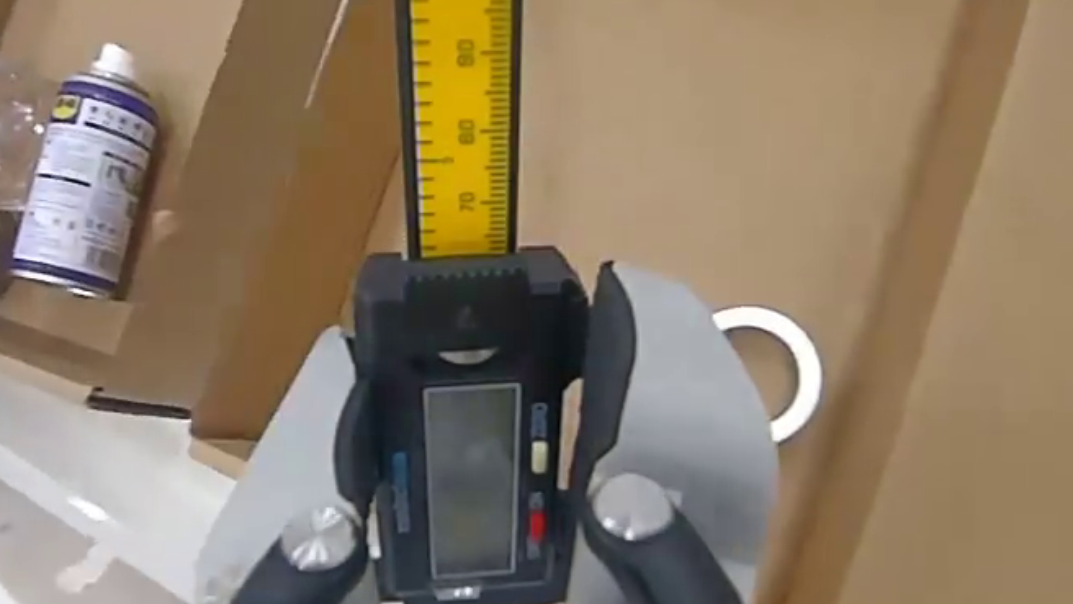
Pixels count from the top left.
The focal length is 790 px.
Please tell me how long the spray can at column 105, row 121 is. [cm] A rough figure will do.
11 cm
